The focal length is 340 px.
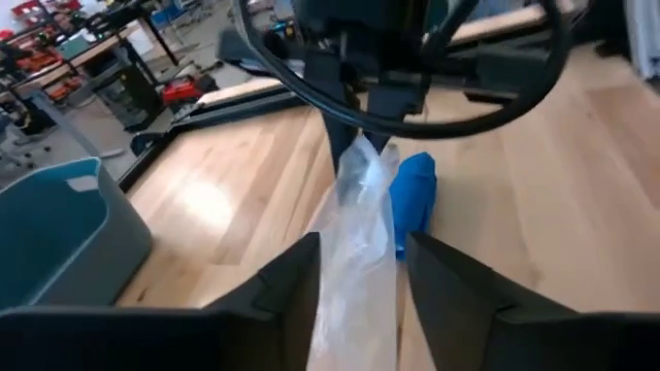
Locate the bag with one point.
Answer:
(355,257)

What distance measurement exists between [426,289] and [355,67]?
0.14 m

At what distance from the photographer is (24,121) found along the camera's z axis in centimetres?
402.3

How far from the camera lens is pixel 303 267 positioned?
0.08 m

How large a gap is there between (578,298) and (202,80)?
9.405ft

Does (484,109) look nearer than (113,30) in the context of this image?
Yes

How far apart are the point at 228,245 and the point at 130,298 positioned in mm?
124

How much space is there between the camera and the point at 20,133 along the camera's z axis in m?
4.07

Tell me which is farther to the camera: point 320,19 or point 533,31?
point 533,31

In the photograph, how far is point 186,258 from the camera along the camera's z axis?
39.0 cm

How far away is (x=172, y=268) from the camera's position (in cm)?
38.4

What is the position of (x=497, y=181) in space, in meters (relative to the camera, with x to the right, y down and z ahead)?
(0.155, -0.006, 0.313)

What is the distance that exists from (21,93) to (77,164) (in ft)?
11.75

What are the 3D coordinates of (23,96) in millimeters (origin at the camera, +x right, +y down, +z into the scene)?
(-2741, -816, 2934)

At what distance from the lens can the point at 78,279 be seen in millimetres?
333

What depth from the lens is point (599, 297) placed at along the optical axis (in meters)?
0.21

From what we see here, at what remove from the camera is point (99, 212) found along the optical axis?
456 millimetres

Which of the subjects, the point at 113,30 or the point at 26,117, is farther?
the point at 26,117
